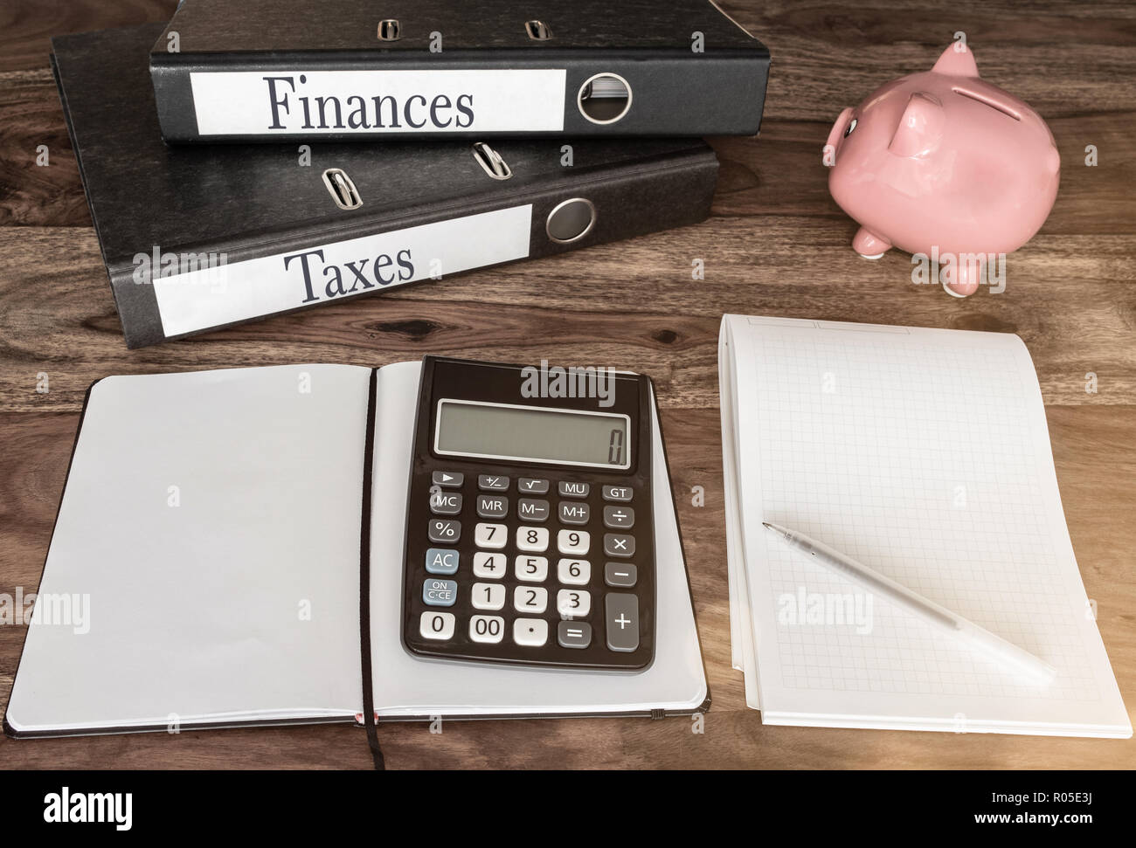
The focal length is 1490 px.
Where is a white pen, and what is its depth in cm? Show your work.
Location: (923, 608)
Edge pixels: (764, 521), (1052, 678)
Apparent size = √((1052 - 764)² + (678 - 521)²) = 328 px
Actual size ≈ 14.1 cm
Depth = focal length × actual size / apparent size = 1490 × 14.1 / 328 = 64.1 cm
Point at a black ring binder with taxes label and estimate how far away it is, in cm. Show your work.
Location: (334, 219)
Edge pixels: (89, 196), (707, 210)
Apparent size = √((707 - 89)² + (210 - 196)²) = 618 px
Actual size ≈ 30.6 cm
Depth = focal length × actual size / apparent size = 1490 × 30.6 / 618 = 73.8 cm
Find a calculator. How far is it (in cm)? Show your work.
Location: (529, 518)
Edge pixels: (521, 366), (541, 665)
Apparent size = √((541 - 521)² + (665 - 366)²) = 300 px
Actual size ≈ 13.1 cm
Depth = focal length × actual size / apparent size = 1490 × 13.1 / 300 = 65.1 cm
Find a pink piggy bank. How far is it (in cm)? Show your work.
Location: (943, 169)
Edge pixels: (829, 133), (1052, 205)
Apparent size = √((1052 - 829)² + (205 - 133)²) = 234 px
Actual size ≈ 11.6 cm
Depth = focal length × actual size / apparent size = 1490 × 11.6 / 234 = 73.9 cm
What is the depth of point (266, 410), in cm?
68.9
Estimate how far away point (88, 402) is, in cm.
68.9
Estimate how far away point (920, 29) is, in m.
0.98
